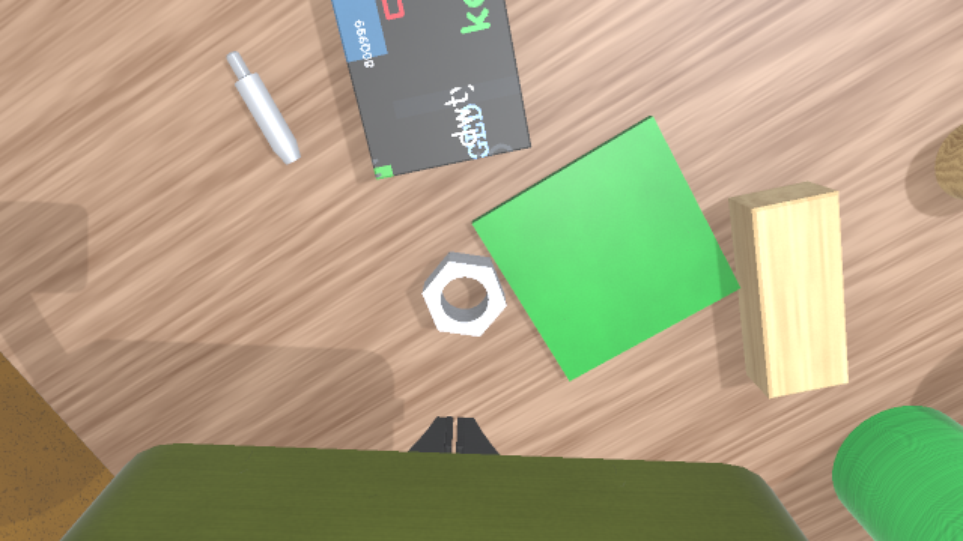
wrist-cam end effector alignment to the tile near (608, 250) = 0.066 metres right / 0.020 metres up
lateral correction for the plug = left
forward distance from the jaw tips along the approach axis to the tile near (608, 250) = 0.123 metres
